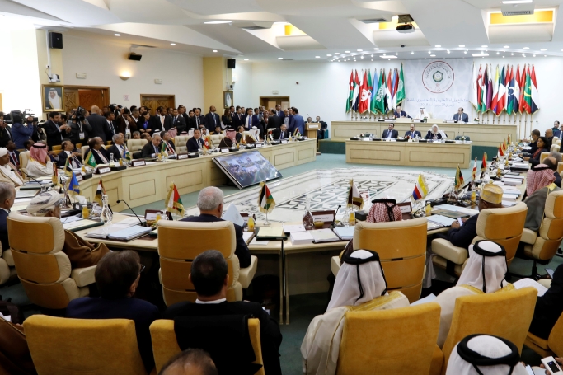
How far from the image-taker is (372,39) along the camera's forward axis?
46.5 ft

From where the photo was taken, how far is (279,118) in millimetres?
15831

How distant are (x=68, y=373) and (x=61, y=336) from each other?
210mm

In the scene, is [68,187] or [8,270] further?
[68,187]

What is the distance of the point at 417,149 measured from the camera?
13.0 metres

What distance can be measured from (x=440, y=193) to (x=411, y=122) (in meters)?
7.74

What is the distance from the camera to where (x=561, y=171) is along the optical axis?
20.0 ft

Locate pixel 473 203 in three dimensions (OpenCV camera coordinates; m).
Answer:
(2.08, 0.18, 5.10)

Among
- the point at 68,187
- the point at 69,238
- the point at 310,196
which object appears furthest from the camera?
the point at 310,196

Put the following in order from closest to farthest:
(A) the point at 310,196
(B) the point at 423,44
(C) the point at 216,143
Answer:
(A) the point at 310,196, (C) the point at 216,143, (B) the point at 423,44

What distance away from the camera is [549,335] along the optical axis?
8.86 feet

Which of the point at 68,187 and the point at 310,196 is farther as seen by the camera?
the point at 310,196

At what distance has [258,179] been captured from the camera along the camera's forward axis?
10.1 metres

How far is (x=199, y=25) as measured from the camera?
45.0 ft

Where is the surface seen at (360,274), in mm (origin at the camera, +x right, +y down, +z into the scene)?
(380, 417, 2287)

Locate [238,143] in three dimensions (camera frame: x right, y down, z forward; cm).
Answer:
(-97, -101, 1143)

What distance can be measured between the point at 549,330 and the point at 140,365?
2.28m

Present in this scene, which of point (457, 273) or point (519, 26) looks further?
point (519, 26)

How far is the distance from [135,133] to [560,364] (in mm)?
10489

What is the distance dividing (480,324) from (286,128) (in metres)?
12.2

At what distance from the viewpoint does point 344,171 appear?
12.3m

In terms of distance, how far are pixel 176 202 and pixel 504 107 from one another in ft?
51.3

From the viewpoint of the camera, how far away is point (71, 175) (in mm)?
5607
